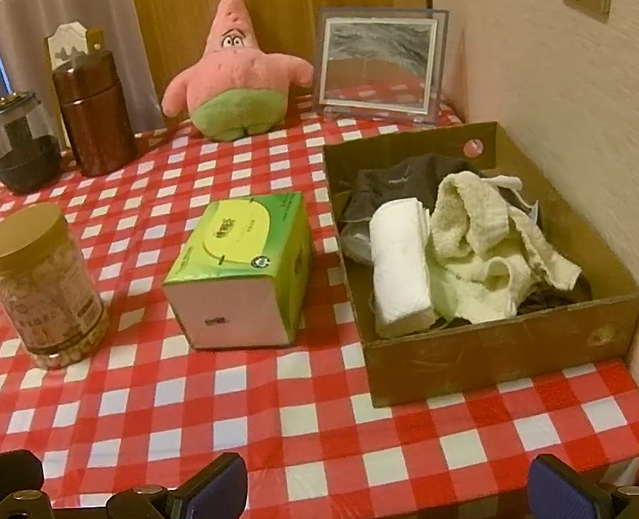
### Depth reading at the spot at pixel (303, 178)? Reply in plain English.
The camera is separated from the spot at pixel (303, 178) by 71.6 centimetres.

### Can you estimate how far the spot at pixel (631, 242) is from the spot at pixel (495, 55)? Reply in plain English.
Going straight from the spot at pixel (495, 55) to the spot at pixel (631, 242) covers 34.7 centimetres.

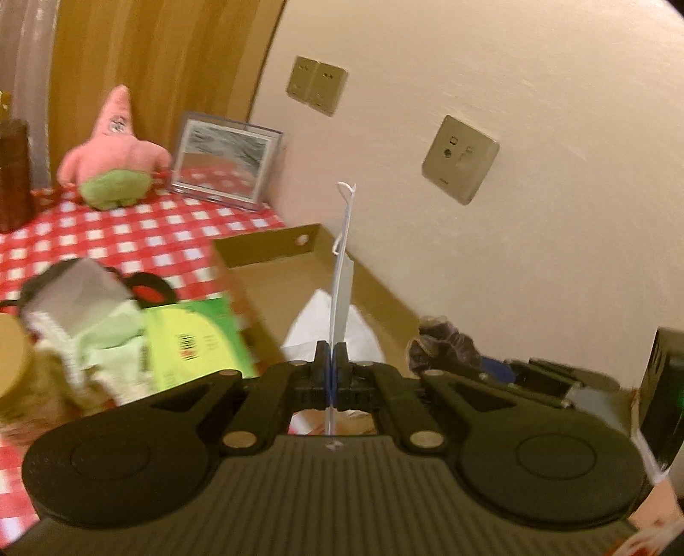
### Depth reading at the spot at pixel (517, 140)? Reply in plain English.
The camera is separated from the spot at pixel (517, 140) by 30.3 centimetres.

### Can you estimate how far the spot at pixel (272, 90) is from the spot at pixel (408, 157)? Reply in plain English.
Going straight from the spot at pixel (408, 157) to the spot at pixel (272, 90) covers 42.5 centimetres.

